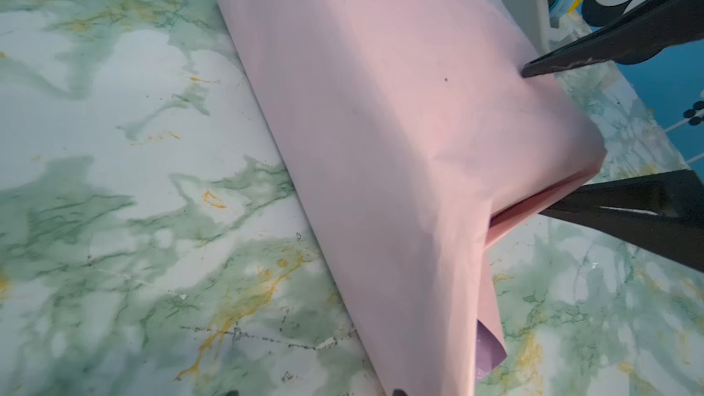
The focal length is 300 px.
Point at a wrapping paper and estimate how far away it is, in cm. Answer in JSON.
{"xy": [429, 147], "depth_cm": 10.4}
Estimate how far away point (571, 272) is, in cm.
24.0
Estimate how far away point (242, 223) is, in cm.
15.1
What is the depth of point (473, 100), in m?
0.124
